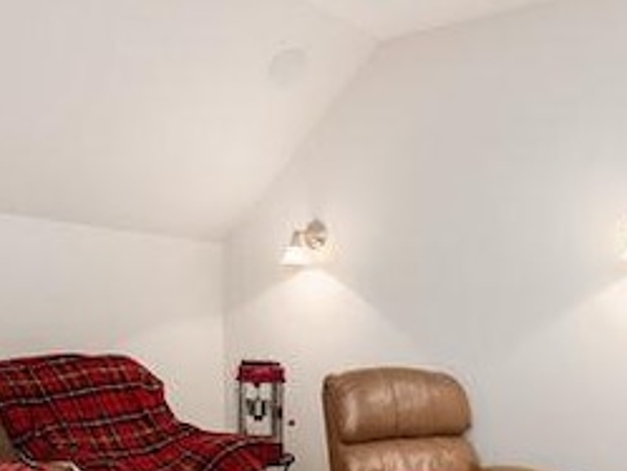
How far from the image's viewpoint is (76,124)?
12.6ft

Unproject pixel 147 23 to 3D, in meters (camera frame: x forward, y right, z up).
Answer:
(3.55, -0.73, 0.92)

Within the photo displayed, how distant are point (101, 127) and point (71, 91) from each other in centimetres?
30

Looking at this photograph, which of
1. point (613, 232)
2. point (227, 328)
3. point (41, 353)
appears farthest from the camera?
point (227, 328)

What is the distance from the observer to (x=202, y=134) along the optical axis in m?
4.32

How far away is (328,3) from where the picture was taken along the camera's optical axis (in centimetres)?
392

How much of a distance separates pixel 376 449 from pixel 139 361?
1.82 metres

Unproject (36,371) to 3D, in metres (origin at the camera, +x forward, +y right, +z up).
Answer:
(3.77, -1.35, -0.68)

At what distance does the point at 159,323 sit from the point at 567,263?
252 centimetres

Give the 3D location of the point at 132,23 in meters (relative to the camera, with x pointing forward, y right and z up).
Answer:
(3.52, -0.79, 0.91)

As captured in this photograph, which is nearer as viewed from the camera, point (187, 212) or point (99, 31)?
point (99, 31)

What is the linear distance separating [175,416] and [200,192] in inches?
53.0

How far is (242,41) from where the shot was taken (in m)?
3.92

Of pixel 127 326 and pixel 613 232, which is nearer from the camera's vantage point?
pixel 613 232

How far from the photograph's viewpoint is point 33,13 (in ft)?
10.7

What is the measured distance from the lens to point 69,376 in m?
3.84

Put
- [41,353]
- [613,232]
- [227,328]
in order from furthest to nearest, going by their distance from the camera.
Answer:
[227,328] > [41,353] > [613,232]

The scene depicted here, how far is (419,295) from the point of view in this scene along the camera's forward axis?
4.11 metres

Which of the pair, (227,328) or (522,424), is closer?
(522,424)

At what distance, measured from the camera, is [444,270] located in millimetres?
4017

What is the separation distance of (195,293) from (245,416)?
2.99 ft

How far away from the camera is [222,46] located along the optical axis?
153 inches

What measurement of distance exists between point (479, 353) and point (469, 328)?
141 mm
